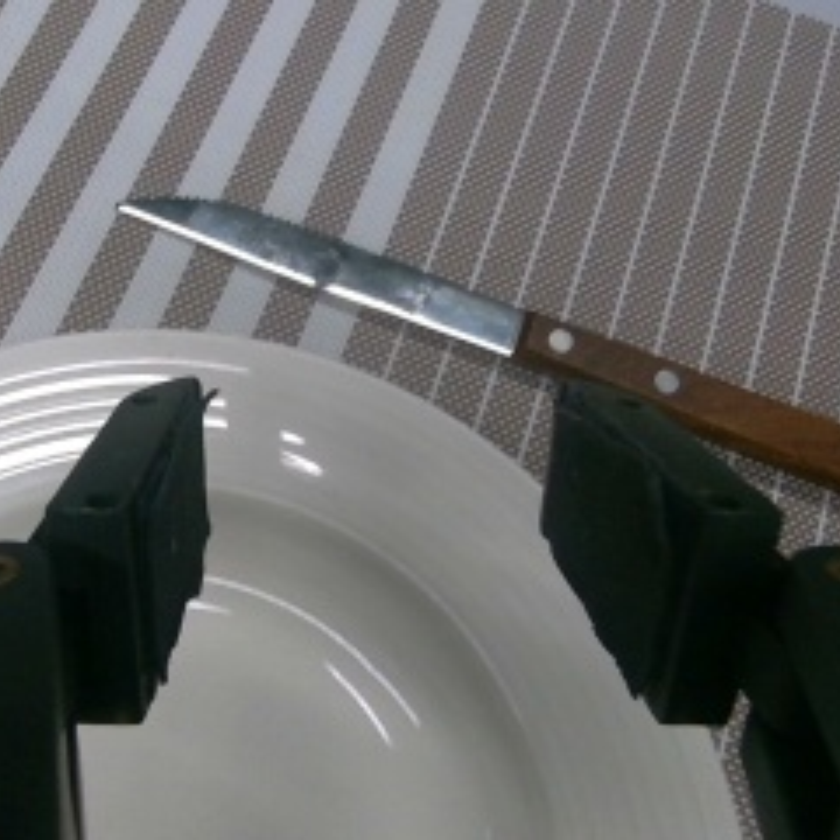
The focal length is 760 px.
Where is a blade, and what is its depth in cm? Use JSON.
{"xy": [271, 243], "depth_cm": 19.4}
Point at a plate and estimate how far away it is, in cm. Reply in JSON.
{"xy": [393, 701], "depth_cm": 15.6}
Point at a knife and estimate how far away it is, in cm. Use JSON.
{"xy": [827, 449], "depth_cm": 18.2}
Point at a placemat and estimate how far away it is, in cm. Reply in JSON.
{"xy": [687, 169], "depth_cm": 21.0}
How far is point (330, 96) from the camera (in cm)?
20.8
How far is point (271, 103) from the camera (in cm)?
20.6
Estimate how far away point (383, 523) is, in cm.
15.2
